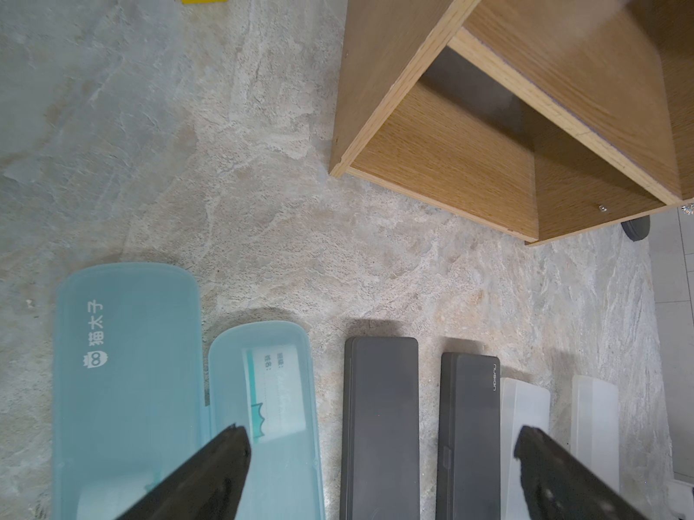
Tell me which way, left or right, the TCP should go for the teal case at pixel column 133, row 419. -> left
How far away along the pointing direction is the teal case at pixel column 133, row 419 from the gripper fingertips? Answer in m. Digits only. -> 0.058
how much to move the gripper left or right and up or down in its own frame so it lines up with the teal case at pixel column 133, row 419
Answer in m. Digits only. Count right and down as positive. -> (-0.154, 0.069)
